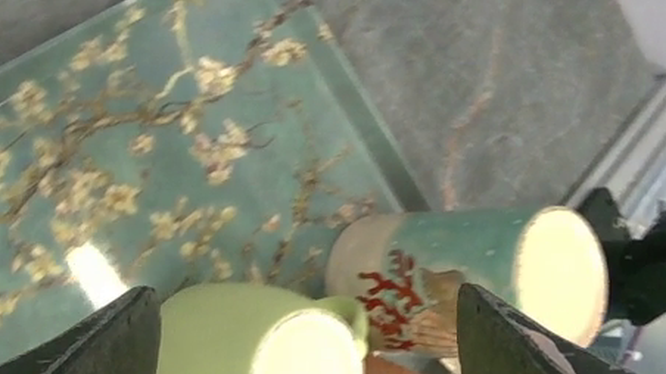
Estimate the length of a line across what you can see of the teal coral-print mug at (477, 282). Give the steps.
Physical size ~ 15.5 cm
Edges: (327, 290), (606, 276)
Size in pixels = sqrt((606 - 327)**2 + (290 - 276)**2) = 279 px
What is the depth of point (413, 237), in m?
0.353
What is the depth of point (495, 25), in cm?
52.4
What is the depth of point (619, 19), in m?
0.633
